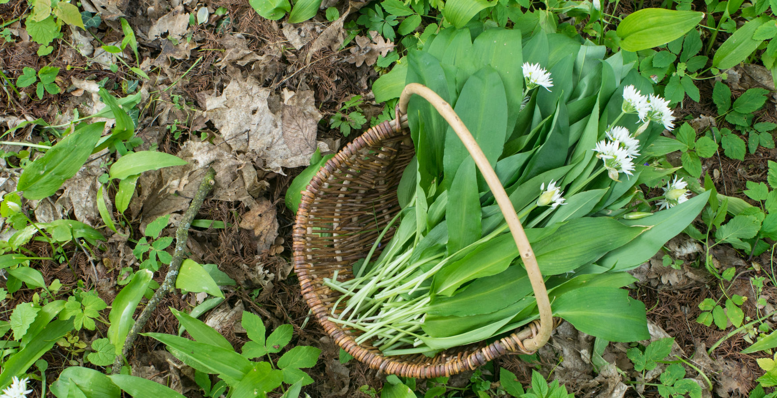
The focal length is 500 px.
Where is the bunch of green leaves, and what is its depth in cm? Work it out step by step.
Location: (523, 168)
Edge pixels: (443, 348), (580, 38)
Size in pixels = sqrt((580 - 443)^2 + (348 - 38)^2) = 339 px
True size: about 34.4 cm
Depth = focal length * true size / size in pixels = 500 * 34.4 / 339 = 50.7 cm
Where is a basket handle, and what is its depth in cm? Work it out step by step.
Location: (500, 202)
Edge pixels: (416, 83), (551, 330)
Size in pixels = sqrt((551 - 416)^2 + (330 - 83)^2) = 281 px
True size: about 23.7 cm
Depth = focal length * true size / size in pixels = 500 * 23.7 / 281 = 42.2 cm
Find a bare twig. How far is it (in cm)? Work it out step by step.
Location: (172, 269)
Edge pixels: (116, 373), (214, 170)
Size in pixels = sqrt((214 - 116)^2 + (373 - 170)^2) = 225 px
True size: about 27.4 cm
Depth = focal length * true size / size in pixels = 500 * 27.4 / 225 = 60.9 cm
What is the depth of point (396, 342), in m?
0.593
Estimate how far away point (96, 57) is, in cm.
70.0
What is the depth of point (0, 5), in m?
0.691
